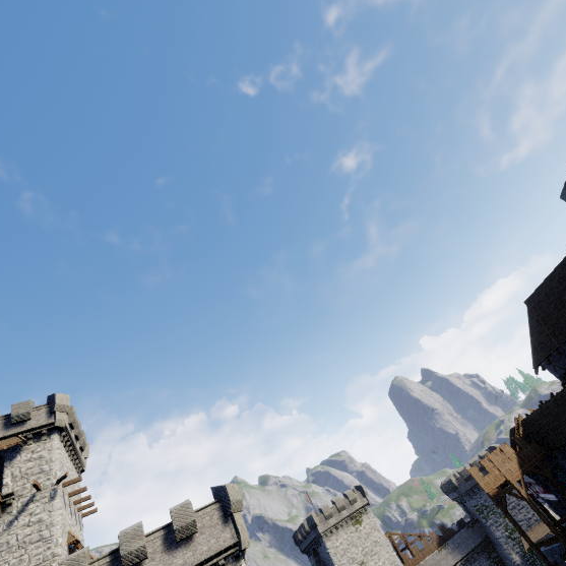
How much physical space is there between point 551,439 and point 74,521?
43.9 meters

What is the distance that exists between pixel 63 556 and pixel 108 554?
26.3 ft

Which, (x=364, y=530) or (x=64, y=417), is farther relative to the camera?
(x=364, y=530)

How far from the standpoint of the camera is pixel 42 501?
2556cm

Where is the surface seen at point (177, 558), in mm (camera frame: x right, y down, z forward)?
(-6379, 16926, 19807)

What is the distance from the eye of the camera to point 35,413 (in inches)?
1182

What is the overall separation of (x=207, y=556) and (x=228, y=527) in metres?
1.84

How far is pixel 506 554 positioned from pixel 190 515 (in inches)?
2203

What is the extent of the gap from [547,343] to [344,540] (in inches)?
1649

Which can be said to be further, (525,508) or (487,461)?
(525,508)

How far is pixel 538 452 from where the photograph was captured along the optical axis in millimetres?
28159

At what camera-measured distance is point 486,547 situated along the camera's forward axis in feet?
165

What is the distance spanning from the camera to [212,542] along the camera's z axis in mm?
20674

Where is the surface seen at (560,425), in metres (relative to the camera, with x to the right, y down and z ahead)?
(25.44, 13.05, 28.19)

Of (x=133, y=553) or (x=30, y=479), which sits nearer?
(x=133, y=553)

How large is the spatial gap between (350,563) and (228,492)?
128 feet

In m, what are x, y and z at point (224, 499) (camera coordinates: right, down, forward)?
(-3.98, 15.07, 22.37)

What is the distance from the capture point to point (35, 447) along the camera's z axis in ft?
92.9

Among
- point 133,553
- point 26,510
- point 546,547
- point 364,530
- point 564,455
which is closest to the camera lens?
point 133,553

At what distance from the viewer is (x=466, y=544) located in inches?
1991

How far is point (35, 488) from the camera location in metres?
25.5

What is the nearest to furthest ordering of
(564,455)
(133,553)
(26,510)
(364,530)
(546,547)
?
(133,553)
(26,510)
(564,455)
(546,547)
(364,530)

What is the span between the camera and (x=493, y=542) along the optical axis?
49745mm
